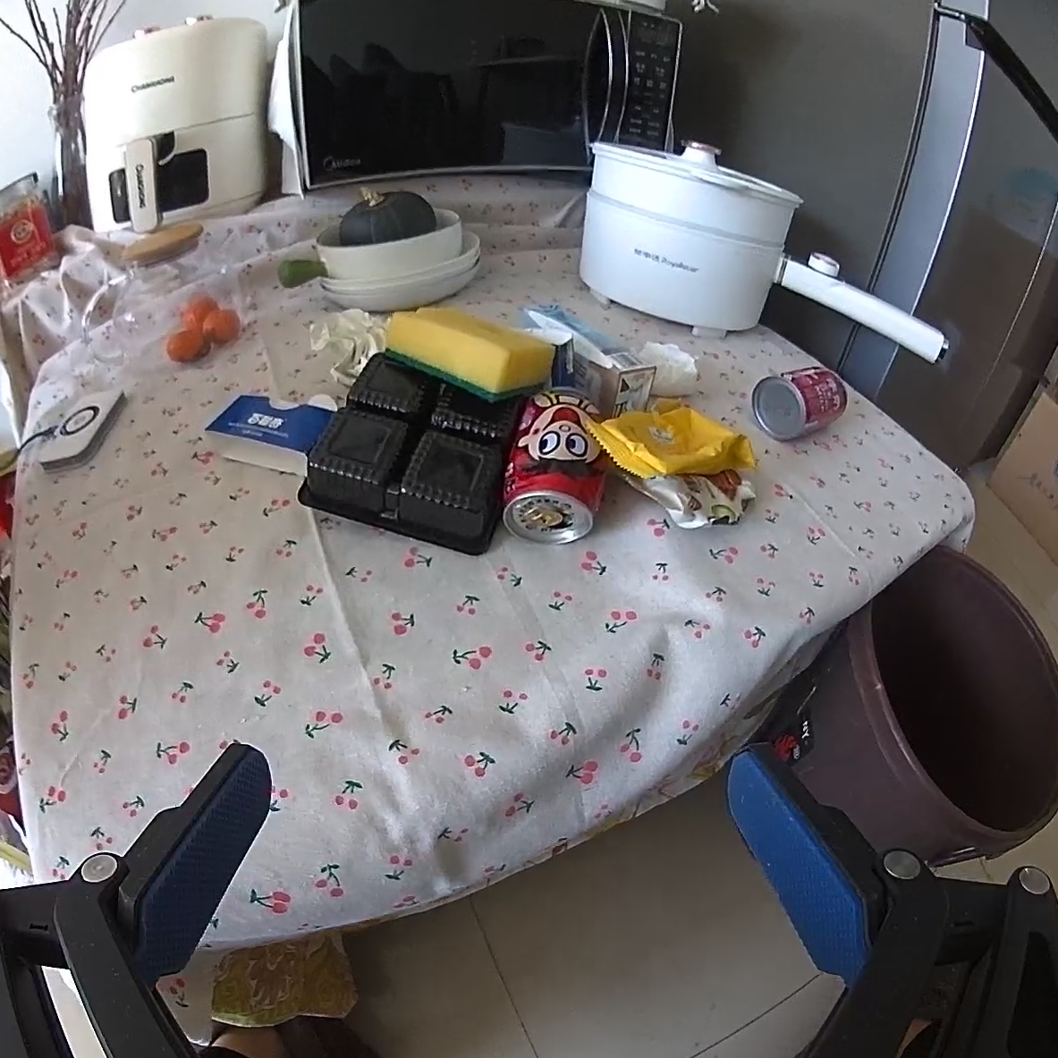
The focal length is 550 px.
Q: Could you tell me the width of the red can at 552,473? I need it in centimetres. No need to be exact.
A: 5 centimetres.
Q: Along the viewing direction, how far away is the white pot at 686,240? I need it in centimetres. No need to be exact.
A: 43 centimetres.
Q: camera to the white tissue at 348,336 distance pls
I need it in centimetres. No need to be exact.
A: 39 centimetres.
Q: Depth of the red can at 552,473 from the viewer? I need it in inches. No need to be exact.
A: 11 inches.
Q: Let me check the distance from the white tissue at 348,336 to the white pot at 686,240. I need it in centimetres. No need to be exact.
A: 33 centimetres.
